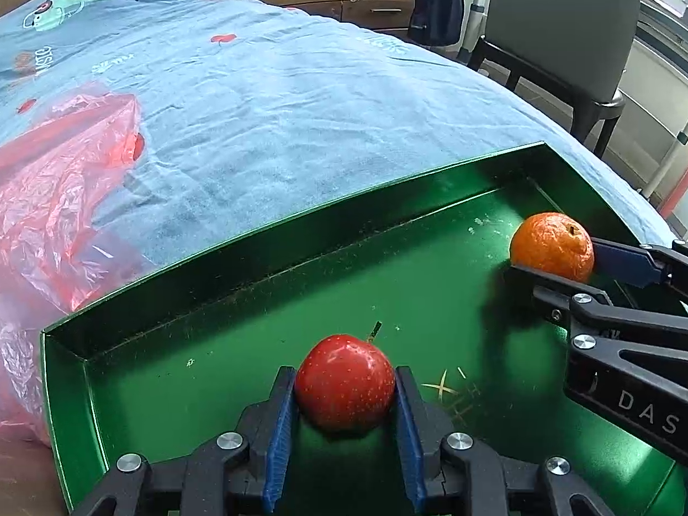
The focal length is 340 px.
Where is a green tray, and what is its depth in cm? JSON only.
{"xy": [157, 369], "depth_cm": 13.3}
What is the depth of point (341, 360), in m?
0.101
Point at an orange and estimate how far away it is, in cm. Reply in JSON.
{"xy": [555, 244], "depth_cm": 12.7}
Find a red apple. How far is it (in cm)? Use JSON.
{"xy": [344, 386], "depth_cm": 9.8}
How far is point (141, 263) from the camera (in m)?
0.151
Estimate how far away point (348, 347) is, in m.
0.105
